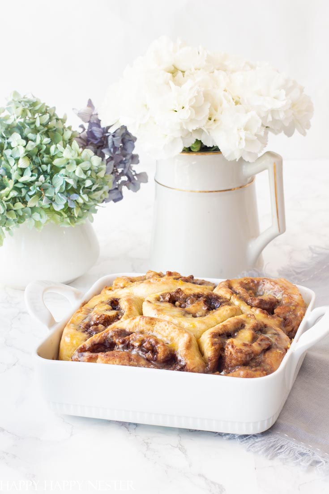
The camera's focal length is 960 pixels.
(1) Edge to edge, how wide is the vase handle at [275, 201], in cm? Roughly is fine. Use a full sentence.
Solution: The width across the vase handle at [275, 201] works out to 5 cm.
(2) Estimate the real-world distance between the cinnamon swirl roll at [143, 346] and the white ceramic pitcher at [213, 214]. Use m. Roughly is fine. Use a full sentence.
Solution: The direct distance between the cinnamon swirl roll at [143, 346] and the white ceramic pitcher at [213, 214] works out to 0.26 m.
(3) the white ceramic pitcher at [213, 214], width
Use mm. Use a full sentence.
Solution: The width across the white ceramic pitcher at [213, 214] works out to 143 mm.
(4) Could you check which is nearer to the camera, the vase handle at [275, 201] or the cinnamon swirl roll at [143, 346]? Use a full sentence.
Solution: Comparing the vase handle at [275, 201] with the cinnamon swirl roll at [143, 346], the nearer to the camera is the cinnamon swirl roll.
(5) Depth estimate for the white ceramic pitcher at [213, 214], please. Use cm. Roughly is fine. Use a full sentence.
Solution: From the lens, the white ceramic pitcher at [213, 214] is about 101 cm away.
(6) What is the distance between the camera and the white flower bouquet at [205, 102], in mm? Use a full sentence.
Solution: The distance between the lens and the white flower bouquet at [205, 102] is 942 mm.
